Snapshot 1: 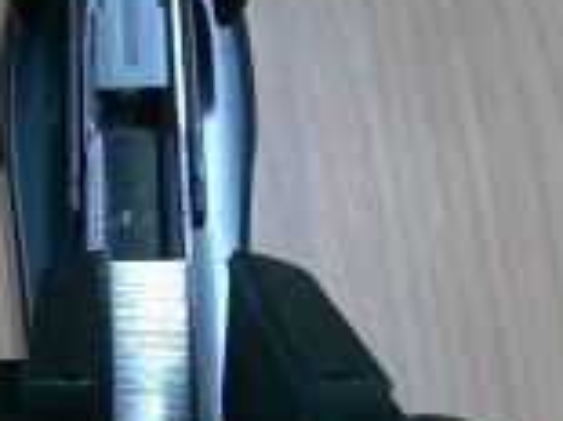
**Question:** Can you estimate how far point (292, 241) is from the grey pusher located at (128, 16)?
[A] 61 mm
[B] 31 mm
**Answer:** A

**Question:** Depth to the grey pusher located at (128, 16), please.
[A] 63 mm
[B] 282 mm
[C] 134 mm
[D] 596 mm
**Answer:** C

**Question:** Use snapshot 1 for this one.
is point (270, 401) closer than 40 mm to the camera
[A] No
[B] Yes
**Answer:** A

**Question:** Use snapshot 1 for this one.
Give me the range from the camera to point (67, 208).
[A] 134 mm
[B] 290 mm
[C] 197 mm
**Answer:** A

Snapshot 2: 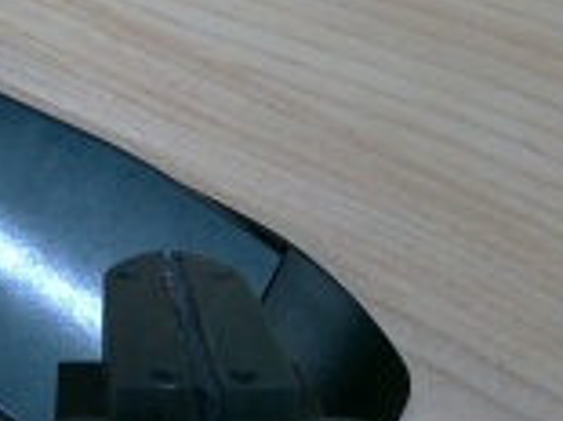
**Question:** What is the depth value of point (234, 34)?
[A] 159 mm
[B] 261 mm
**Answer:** A

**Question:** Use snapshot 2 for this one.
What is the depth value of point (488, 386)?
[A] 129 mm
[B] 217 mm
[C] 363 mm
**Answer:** A

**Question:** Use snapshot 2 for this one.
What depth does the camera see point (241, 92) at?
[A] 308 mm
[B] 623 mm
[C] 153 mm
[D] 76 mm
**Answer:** C

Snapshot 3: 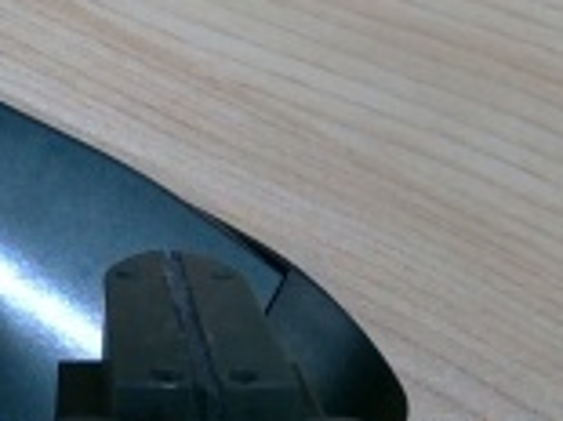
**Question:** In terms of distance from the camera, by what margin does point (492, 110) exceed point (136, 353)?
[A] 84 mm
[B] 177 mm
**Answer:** A

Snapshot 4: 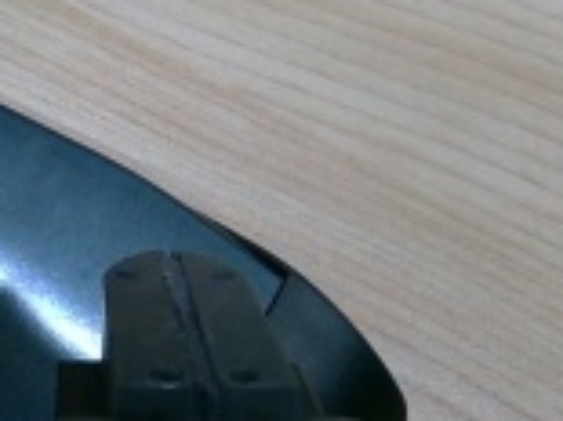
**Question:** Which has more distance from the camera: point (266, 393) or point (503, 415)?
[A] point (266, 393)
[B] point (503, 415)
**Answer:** B

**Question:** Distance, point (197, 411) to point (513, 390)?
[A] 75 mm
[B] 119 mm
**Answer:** A

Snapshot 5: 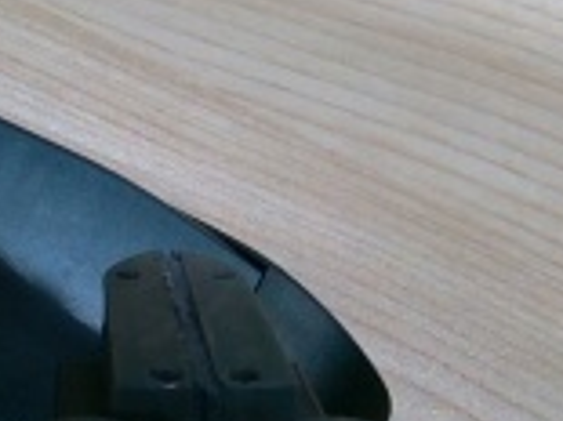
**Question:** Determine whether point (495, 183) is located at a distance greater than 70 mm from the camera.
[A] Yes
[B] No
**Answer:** A

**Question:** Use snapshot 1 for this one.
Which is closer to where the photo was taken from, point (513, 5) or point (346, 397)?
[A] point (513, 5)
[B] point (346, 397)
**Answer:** B

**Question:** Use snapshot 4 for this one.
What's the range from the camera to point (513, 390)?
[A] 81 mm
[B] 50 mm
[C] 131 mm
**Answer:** C

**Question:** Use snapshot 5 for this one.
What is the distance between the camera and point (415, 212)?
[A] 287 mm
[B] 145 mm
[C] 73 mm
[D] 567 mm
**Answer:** B

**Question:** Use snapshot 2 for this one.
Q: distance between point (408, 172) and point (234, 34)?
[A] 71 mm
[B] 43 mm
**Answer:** B

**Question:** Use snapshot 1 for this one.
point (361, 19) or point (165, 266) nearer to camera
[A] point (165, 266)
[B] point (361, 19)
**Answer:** A

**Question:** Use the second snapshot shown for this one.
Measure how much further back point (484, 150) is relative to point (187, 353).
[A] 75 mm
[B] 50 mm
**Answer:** A

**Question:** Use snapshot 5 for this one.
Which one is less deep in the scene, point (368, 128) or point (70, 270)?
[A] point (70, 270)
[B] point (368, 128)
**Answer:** A

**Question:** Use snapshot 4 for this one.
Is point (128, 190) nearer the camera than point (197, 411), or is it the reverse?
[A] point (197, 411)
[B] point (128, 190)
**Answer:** A

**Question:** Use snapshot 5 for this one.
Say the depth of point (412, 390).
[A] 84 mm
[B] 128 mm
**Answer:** B

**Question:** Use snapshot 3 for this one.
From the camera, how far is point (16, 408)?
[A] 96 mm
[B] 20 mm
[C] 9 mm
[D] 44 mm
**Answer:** A

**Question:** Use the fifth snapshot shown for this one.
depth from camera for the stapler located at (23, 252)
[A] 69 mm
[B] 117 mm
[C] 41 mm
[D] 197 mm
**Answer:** B

